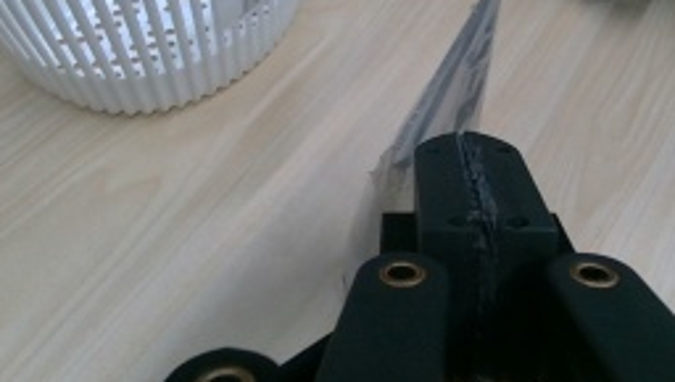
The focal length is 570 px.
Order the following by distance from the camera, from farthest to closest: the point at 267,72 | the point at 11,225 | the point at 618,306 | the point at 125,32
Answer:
1. the point at 267,72
2. the point at 11,225
3. the point at 125,32
4. the point at 618,306

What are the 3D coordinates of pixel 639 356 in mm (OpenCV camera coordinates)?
(31, 17, 56)

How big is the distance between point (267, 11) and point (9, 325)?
0.16m

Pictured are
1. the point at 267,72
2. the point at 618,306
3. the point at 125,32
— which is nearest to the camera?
the point at 618,306

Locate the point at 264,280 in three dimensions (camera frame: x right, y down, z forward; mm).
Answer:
(-28, 36, 240)

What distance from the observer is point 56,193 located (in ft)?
0.84

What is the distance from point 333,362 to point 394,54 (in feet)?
0.85

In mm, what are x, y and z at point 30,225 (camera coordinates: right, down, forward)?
(-123, 13, 249)

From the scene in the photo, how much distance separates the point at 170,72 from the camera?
250 mm

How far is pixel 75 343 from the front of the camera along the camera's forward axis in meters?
0.23

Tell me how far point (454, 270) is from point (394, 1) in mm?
269

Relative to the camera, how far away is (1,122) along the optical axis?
0.895 ft

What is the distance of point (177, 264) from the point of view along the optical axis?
0.24 metres

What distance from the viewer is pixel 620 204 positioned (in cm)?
26.0

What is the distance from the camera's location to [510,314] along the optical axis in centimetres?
8.1

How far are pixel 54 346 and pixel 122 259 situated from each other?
3.8 cm

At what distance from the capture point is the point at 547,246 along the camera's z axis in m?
0.08

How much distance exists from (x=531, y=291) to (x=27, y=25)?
214 millimetres

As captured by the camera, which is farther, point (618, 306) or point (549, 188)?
point (549, 188)

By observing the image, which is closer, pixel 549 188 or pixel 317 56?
pixel 549 188

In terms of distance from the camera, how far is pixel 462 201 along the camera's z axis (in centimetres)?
8.9

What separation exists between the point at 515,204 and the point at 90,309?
0.636ft

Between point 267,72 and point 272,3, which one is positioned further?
point 267,72
